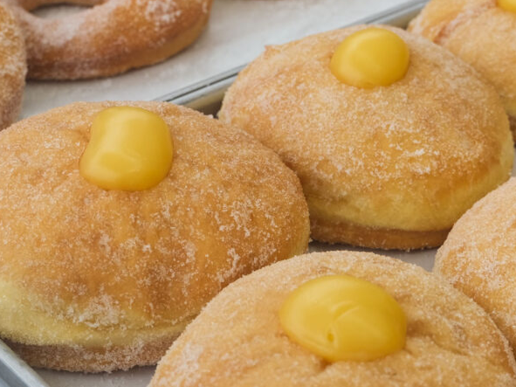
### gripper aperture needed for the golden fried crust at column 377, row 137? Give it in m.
Roughly 0.095 m.

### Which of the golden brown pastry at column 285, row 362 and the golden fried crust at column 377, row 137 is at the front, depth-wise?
Looks like the golden brown pastry.

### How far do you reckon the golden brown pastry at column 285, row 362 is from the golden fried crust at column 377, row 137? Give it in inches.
Just about 4.3 in.

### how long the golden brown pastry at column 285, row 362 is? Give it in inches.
It's about 3.3 in long.

